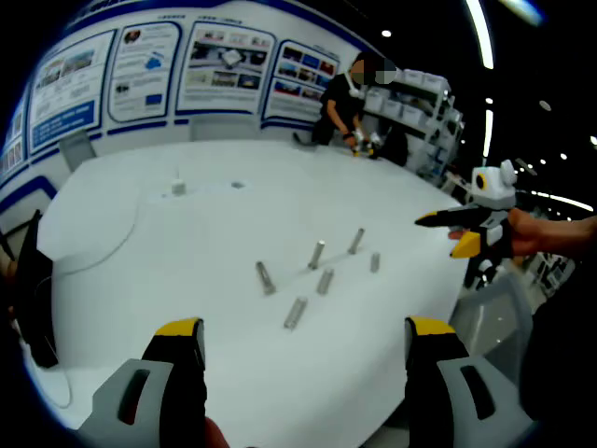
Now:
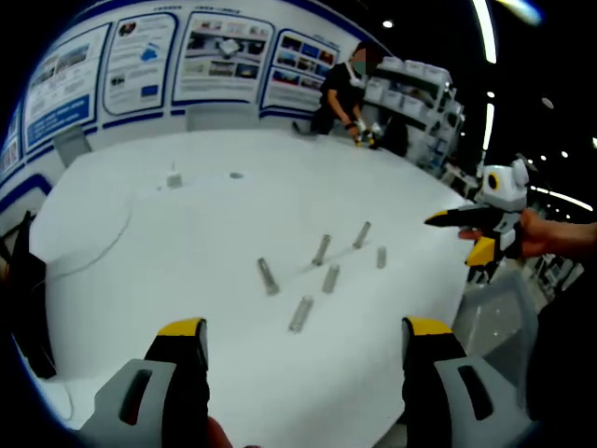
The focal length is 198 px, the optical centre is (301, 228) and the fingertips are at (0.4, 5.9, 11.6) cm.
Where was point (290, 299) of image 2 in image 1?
[286, 299]
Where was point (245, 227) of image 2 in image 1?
[245, 233]
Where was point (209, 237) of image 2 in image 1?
[211, 242]
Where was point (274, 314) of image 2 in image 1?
[271, 314]
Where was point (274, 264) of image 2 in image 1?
[271, 267]
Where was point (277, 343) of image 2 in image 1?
[273, 343]
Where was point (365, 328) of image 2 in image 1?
[358, 327]
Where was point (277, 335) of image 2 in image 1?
[274, 335]
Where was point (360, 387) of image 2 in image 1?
[359, 388]
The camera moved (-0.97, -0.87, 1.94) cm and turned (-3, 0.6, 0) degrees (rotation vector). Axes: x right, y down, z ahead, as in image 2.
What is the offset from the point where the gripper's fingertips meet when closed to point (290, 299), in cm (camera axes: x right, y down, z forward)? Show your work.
Same point in image 1: (286, 299)
Lens distortion: small
Without the rotation = (286, 299) rotated by (3, -0.6, 0) degrees = (284, 288)
Disparity in y = 288 − 299 = -11 px
Pixels from centre = 288 − 228 = 60 px
Depth = (focal length × move down − pixels from centre × move ahead) ÷ disparity = (198 × (-0.87) − 60 × 1.94) ÷ (-11) = (-172.26 − 116.4) ÷ (-11) = -288.66 ÷ (-11) = 26.2 cm
Right of the camera ≈ -1.5 cm
Down from the camera ≈ 9.8 cm
From the fingertips = (right, down, depth) − fingertips = (-1.5, 9.8, 26.2) − (0.4, 5.9, 11.6) = (-1.9, 3.9, 14.6) cm
Between the fingers? no
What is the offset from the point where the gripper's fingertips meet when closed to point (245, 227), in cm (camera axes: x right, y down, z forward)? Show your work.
Same point in image 1: (245, 233)
Lens distortion: small
Without the rotation = (245, 233) rotated by (3, -0.6, 0) degrees = (243, 223)
Disparity in y = 223 − 227 = -4 px, too small to triangulate
Estimated depth ≈ 35.3 cm
Right of the camera ≈ -10.2 cm
Down from the camera ≈ -0.2 cm
From the fingertips = (right, down, depth) − fingertips = (-10.2, -0.2, 35.3) − (0.4, 5.9, 11.6) = (-10.6, -6.1, 23.7) cm
Between the fingers? no
